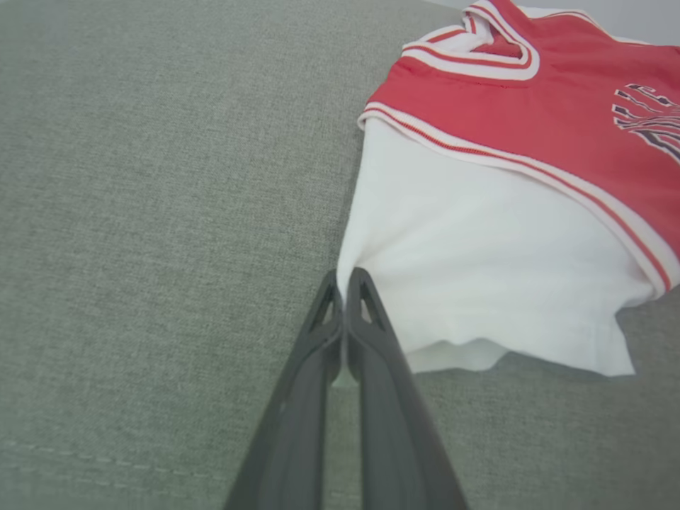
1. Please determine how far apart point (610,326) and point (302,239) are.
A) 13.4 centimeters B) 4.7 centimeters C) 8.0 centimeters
A)
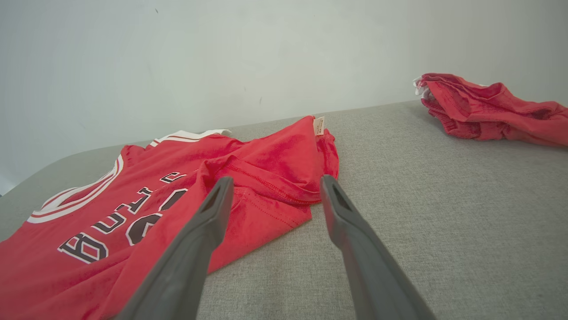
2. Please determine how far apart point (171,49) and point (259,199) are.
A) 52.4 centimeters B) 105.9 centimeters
A)
